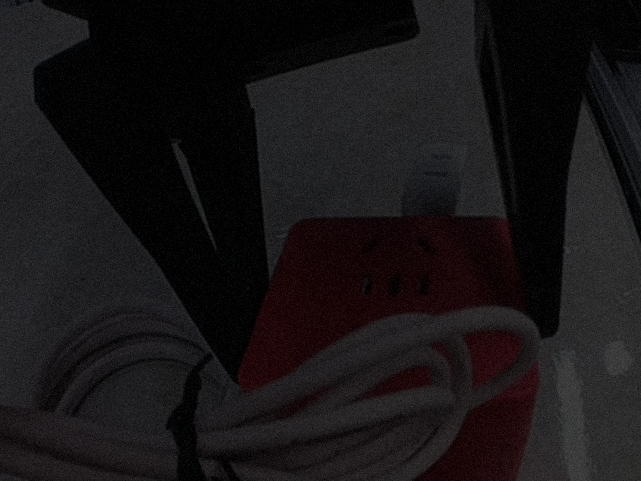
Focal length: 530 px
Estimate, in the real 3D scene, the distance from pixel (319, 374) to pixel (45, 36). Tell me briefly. Around 586 mm, point to point.
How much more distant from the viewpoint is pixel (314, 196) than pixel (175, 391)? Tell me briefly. Something like 68 mm.
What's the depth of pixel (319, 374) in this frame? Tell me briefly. 64 mm, roughly.
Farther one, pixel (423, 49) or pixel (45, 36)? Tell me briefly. That's pixel (45, 36).
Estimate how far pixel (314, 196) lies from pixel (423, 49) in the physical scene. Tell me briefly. My estimate is 172 mm.
